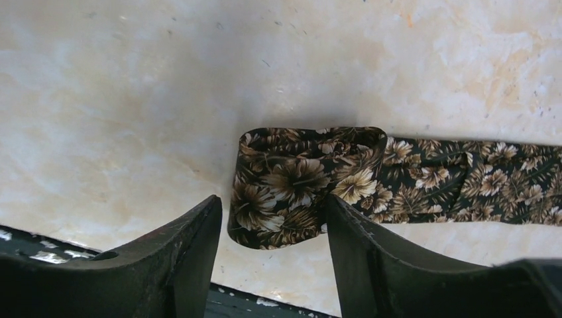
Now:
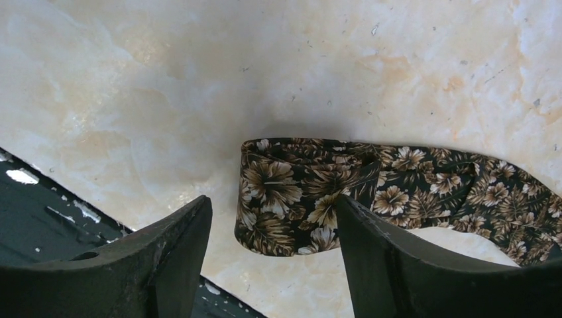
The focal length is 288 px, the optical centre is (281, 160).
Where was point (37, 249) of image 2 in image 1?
out of view
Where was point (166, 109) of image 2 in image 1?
[20, 91]
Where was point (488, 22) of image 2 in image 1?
out of view
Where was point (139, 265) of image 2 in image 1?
on the gripper
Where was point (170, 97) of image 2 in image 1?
[17, 74]
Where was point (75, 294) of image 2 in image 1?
on the gripper
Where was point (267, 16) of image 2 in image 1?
out of view
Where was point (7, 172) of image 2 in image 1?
out of view
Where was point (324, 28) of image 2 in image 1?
out of view
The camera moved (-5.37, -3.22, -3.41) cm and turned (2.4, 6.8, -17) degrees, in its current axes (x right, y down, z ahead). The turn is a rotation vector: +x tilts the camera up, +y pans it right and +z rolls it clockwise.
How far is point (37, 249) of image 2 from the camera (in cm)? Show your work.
In image 1: out of view, so can't triangulate
Estimated depth ~ 14.9 cm
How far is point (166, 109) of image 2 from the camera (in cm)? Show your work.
In image 1: (20, 91)
Lens distortion: small
Corrected for the turn = (20, 91) rotated by (-2.4, -6.8, 17) degrees = (-9, 10)
Shift in x = -9 - 166 = -175 px
Pixels from centre = -9 - 281 = -290 px
Depth = (focal length * move right - pixels from centre * move ahead) / shift = (288 * (-5.37) - (-290) * (-3.41)) / (-175) = (-1546.56 - 988.9) / (-175) = -2535.46 / (-175) = 14.5 cm
